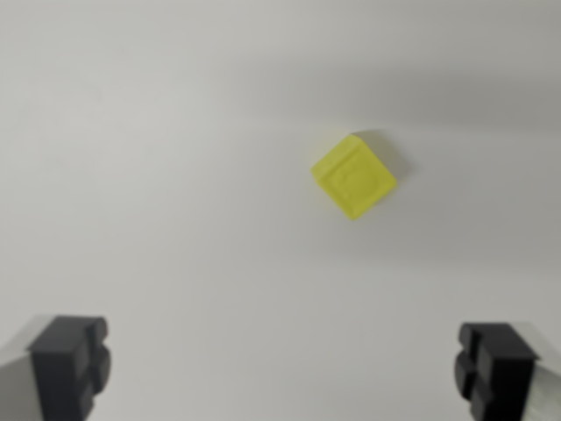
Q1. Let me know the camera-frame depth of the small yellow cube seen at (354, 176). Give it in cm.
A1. 39.9

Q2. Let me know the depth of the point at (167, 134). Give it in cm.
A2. 43.7

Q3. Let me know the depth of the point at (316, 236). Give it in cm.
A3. 46.4

